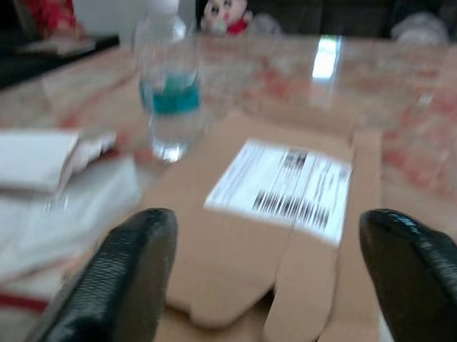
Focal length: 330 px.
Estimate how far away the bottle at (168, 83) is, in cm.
28.0
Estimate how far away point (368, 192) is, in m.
0.287
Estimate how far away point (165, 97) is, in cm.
27.8
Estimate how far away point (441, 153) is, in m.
0.363
